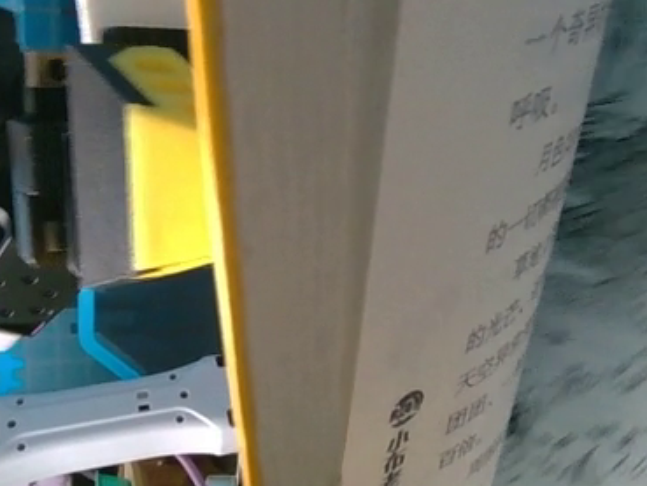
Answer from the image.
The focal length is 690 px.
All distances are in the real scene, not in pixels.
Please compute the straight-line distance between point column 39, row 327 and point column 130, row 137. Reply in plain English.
Around 0.214 m.
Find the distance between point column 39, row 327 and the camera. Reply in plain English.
It's 0.316 m away.
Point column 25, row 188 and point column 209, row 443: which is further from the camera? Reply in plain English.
point column 209, row 443
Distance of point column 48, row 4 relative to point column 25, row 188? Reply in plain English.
0.542 m or so.
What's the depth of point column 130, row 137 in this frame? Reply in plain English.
Close to 0.134 m.
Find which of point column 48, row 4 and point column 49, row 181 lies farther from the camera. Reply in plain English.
Point column 48, row 4 is further.
